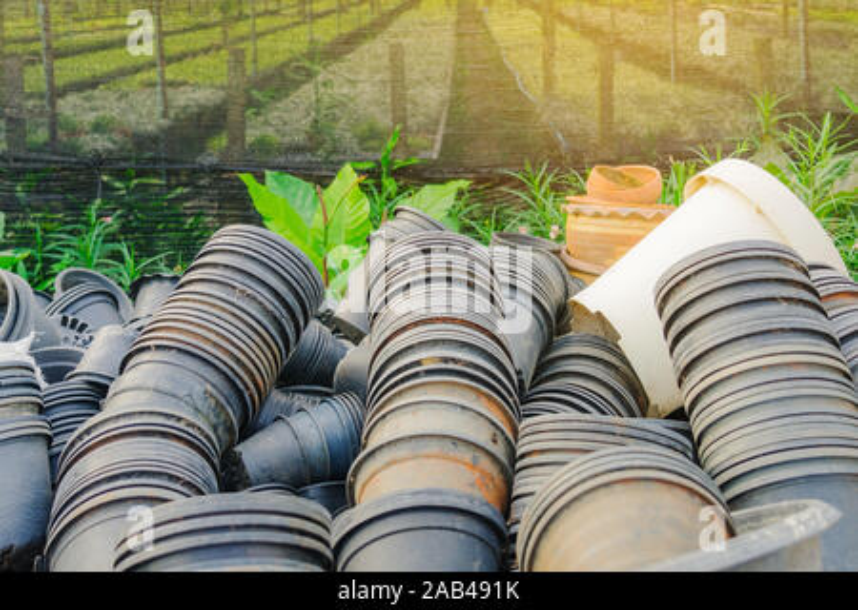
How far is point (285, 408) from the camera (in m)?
2.713
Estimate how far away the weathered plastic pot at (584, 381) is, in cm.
258.0
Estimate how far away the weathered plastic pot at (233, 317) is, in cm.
235.6
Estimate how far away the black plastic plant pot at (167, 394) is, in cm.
216.2
